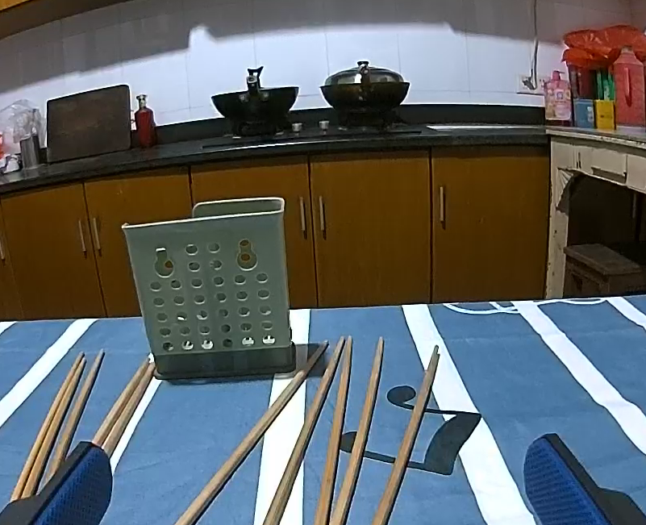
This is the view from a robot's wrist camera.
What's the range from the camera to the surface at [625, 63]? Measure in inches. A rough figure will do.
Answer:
63 in
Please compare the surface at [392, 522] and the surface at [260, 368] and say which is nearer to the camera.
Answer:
the surface at [392, 522]
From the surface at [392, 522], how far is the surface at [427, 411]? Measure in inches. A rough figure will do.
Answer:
5 in
